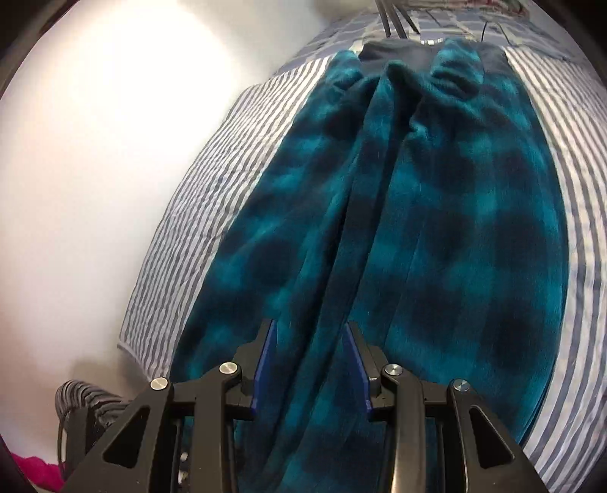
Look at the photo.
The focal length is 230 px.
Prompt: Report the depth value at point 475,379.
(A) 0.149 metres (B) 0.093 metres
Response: B

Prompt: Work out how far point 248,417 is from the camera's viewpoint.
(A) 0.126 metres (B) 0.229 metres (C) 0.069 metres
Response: C

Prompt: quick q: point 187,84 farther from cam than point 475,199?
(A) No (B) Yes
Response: B

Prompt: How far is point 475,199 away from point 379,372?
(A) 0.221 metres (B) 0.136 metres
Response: B

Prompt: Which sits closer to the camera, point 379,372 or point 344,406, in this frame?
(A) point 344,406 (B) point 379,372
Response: B

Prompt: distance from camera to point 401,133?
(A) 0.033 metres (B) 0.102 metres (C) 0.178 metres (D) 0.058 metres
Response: C

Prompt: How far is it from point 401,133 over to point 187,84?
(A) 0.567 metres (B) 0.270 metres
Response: A

